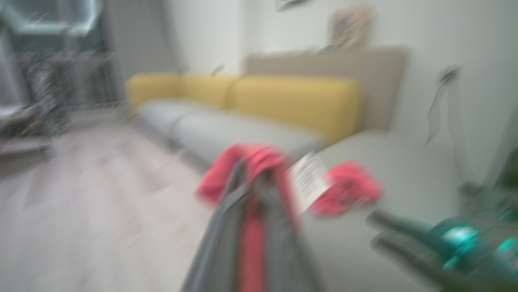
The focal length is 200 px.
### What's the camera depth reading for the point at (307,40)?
1.89 m

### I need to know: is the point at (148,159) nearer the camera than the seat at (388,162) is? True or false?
false

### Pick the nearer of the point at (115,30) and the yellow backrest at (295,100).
the yellow backrest at (295,100)

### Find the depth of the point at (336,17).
1.53 m

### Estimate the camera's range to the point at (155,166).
1.53 m

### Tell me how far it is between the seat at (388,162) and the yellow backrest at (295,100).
0.76 m

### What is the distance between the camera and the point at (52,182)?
1.29 m

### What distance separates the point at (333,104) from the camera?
1.22 m

